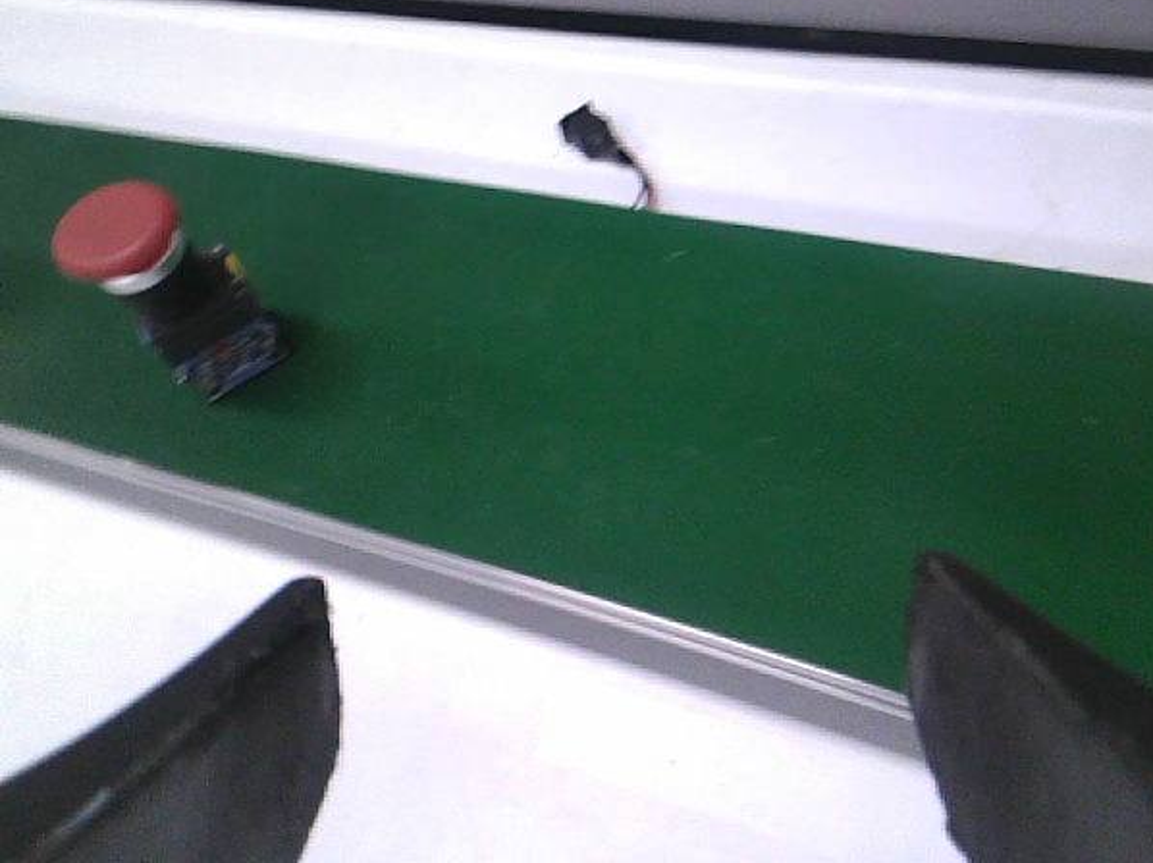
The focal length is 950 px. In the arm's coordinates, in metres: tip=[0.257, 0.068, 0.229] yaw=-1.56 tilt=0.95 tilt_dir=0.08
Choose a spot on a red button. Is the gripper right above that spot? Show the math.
Red button: at (118, 228)
Going straight down, the gripper lands at: (699, 832)
Offset right in the picture ≈ -0.156 m
Offset up in the picture ≈ 0.156 m
Picture right, in the arm's axes = (cos(yaw), sin(yaw)) = (cos(-1.56), sin(-1.56)) = (0.011, -1.000)
Picture up, in the arm's axes = (-sin(yaw), cos(yaw)) = (1.000, 0.011)
Move = offset right · picture right + offset up · picture up = -0.156 · (0.011, -1.000) + 0.156 · (1.000, 0.011) = (0.154, 0.158) m
Goal = tip + move = (0.257, 0.068) + (0.154, 0.158) = (0.411, 0.226) m
Distance to move = √(0.154² + 0.158²) = 0.221 m
Lined up (within 0.02 m)? 0.221 ≥ 0.02, so no
